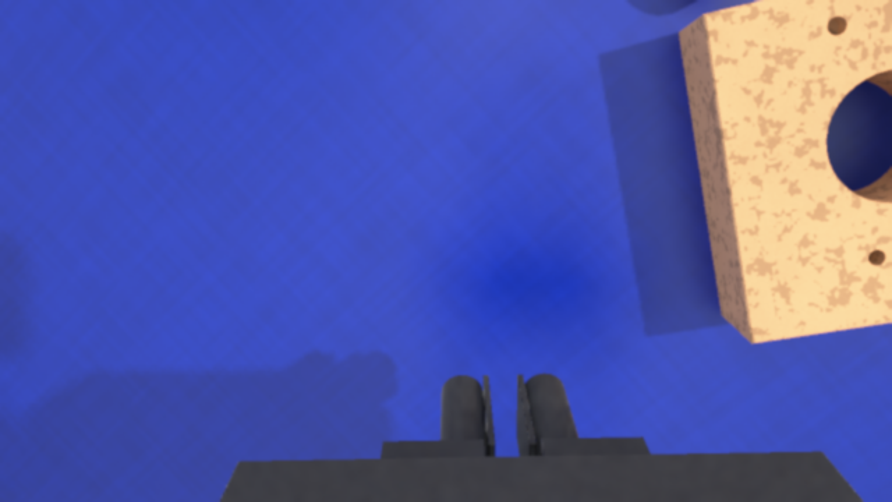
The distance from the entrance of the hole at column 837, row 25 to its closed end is 0.5 cm.
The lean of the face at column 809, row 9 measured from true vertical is 90 degrees.
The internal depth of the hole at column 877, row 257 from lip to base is 0.8 cm.
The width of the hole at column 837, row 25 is 0.5 cm.
